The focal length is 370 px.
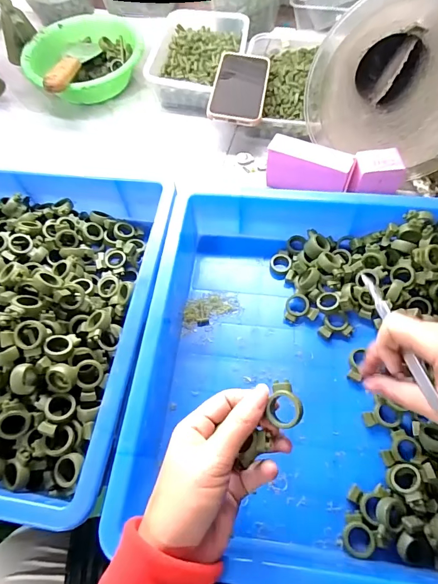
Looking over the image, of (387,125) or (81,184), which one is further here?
(387,125)

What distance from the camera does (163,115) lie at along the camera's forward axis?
633 millimetres

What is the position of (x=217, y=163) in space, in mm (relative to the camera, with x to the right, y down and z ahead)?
(-3, -200, 568)

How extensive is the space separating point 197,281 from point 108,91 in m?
0.386

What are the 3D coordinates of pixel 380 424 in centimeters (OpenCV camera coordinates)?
(16.1, 13.2, 36.5)

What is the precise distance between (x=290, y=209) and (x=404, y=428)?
10.52 inches

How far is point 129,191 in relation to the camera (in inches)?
18.34

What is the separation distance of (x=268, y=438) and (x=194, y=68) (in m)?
0.608

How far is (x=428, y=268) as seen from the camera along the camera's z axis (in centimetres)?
39.2

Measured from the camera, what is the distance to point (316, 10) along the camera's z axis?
672 millimetres

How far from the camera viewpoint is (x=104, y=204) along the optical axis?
49.7cm

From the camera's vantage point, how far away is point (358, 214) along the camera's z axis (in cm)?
42.9

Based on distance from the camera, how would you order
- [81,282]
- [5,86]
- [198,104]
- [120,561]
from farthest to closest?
[5,86] > [198,104] > [81,282] > [120,561]

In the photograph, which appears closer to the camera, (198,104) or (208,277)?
(208,277)

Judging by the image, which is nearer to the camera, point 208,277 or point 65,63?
point 208,277

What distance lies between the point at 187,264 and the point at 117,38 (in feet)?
1.615

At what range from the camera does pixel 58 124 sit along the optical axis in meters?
0.634

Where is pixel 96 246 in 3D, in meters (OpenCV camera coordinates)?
(-0.163, -0.061, 0.484)

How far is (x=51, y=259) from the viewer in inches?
17.94

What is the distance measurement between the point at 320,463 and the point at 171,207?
1.035 feet

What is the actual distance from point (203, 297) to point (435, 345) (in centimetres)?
25.7

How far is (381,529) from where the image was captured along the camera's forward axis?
313mm

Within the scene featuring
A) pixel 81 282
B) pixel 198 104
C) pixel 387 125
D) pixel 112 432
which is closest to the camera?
pixel 112 432
